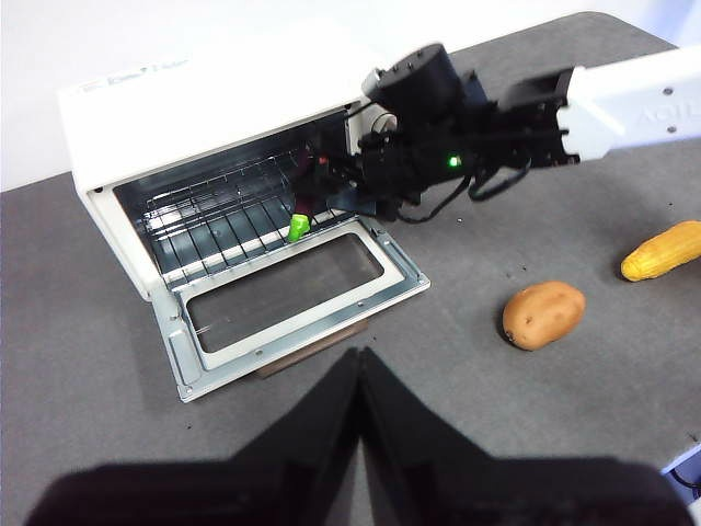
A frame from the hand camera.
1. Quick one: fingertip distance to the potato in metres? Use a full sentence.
The separation between the fingertips and the potato measures 0.441 meters.
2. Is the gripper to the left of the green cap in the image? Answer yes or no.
No.
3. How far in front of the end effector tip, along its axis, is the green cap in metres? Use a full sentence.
In the gripper's forward direction, the gap from the tips to the green cap measures 0.437 meters.
